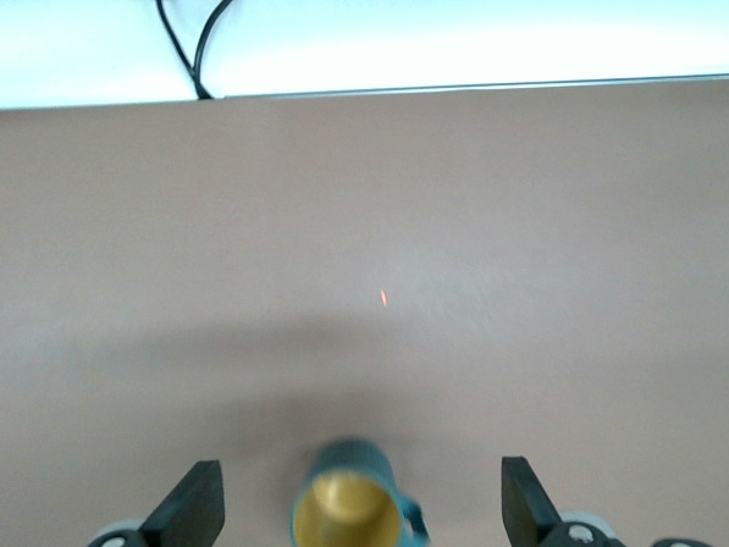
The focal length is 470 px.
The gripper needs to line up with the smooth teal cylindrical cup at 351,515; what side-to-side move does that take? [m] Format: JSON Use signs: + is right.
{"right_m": -0.026}
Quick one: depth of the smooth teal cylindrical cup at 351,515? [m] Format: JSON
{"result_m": 0.426}
